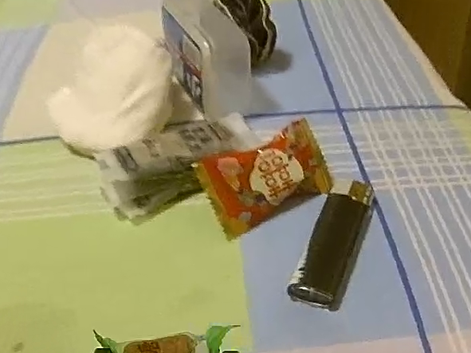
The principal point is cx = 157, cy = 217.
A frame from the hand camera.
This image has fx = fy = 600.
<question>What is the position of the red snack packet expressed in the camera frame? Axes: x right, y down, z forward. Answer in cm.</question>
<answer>3.9, -2.0, 29.5</answer>
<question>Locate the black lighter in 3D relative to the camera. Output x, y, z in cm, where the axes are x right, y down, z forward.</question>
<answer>6.9, 2.4, 26.0</answer>
